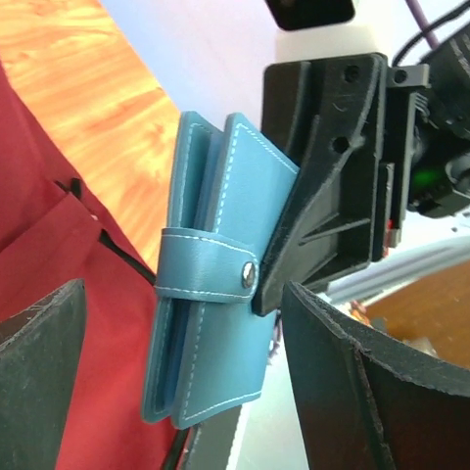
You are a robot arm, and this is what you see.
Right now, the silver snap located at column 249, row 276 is 2.5 cm from the gripper tips.
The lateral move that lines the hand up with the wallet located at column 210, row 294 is 0.9 cm right.
